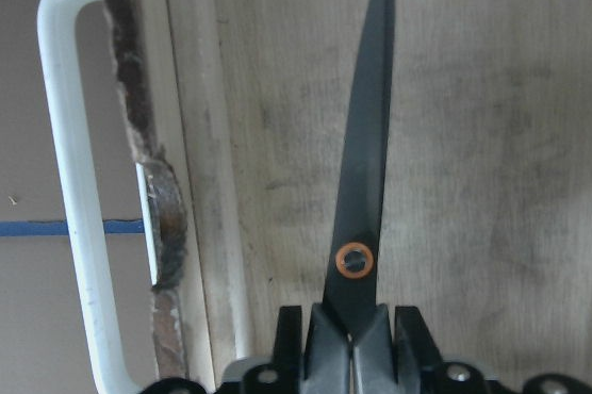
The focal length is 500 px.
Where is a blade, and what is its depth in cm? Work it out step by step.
Location: (347, 298)
Edges: (344, 146), (386, 149)
Apparent size = sqrt((386 - 344)**2 + (149 - 146)**2) = 42 px
Real size ~ 1.2 cm
Depth = focal length * real size / apparent size = 500 * 1.2 / 42 = 14.3 cm
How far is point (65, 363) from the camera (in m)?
0.346
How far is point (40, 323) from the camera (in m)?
0.339
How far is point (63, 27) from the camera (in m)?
0.173
